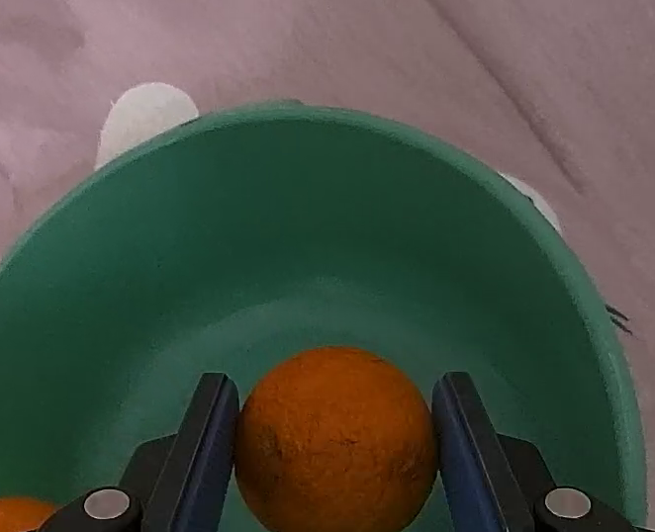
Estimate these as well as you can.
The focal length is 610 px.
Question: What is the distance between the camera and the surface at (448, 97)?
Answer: 26.6 centimeters

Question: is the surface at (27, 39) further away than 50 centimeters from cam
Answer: no

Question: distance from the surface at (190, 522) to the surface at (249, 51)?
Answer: 27.8 centimeters

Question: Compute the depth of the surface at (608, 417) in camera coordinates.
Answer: 9.9 centimeters

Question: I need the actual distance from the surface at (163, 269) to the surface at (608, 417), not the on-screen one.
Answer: 15.8 centimeters

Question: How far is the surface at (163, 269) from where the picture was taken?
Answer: 21.1 centimeters

